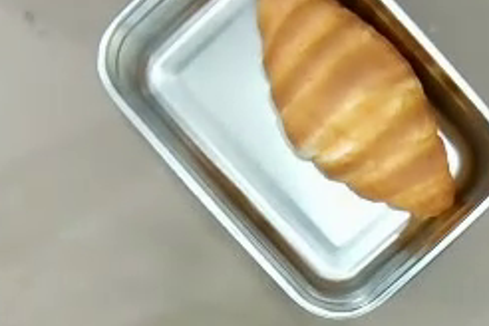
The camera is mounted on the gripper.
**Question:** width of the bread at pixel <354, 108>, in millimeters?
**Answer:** 69 mm

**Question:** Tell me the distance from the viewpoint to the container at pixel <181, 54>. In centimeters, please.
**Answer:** 37.7 cm

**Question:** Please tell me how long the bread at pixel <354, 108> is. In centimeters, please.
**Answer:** 13.7 cm

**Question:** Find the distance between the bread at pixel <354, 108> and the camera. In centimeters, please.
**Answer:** 33.5 cm

